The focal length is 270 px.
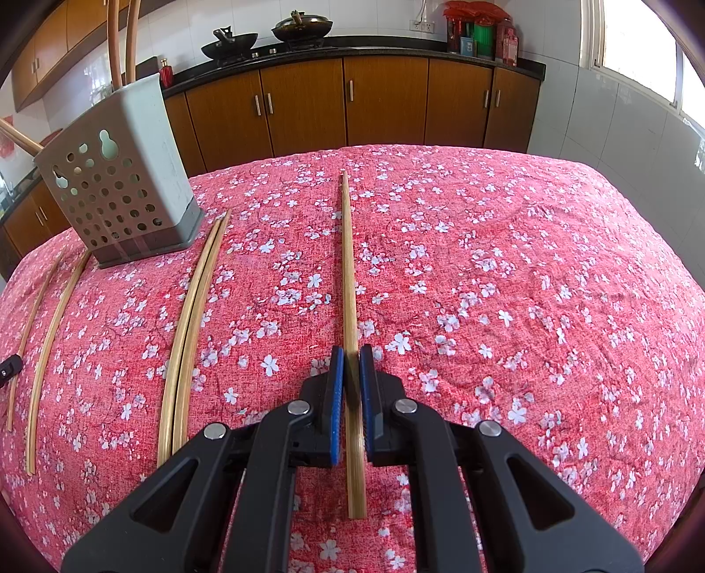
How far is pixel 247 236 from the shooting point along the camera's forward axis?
0.640ft

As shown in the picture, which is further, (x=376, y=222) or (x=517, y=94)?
(x=517, y=94)

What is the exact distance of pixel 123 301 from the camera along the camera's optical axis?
0.156 meters

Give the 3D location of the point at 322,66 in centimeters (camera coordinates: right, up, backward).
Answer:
(-13.0, 97.8, -91.4)

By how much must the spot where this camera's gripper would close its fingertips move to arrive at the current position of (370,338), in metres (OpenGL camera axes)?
(0.008, 0.010, -0.006)

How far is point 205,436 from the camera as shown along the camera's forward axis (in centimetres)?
6.1

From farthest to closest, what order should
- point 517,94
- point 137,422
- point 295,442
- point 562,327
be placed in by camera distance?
point 517,94 → point 562,327 → point 137,422 → point 295,442

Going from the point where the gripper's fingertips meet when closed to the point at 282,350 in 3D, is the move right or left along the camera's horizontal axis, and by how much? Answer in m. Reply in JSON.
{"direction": "left", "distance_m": 0.037}

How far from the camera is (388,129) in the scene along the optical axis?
1.202 meters

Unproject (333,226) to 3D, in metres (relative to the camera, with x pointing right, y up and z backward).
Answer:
(-0.014, 0.045, -0.198)

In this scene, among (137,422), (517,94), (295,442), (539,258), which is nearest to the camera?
(295,442)

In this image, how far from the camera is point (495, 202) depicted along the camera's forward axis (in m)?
0.220

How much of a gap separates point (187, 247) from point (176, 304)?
0.062m

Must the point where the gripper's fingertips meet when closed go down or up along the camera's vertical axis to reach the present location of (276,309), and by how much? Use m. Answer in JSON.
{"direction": "up", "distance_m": 0.024}

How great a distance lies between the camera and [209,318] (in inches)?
5.77

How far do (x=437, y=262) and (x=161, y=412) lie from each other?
18.8cm

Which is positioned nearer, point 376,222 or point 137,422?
point 137,422

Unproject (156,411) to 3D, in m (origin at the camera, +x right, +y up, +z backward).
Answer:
(-0.105, -0.067, -0.107)

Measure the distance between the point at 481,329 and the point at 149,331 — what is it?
20.2 centimetres

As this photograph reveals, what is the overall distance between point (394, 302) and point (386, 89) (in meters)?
1.299

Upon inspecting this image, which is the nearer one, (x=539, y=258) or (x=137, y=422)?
(x=137, y=422)

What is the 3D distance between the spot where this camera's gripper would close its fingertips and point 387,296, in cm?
4.3

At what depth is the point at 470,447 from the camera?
6.4 cm

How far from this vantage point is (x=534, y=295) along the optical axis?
0.483 ft

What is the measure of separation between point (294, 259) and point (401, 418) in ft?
0.420

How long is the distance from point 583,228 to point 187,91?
57.56 inches

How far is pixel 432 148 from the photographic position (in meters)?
0.305
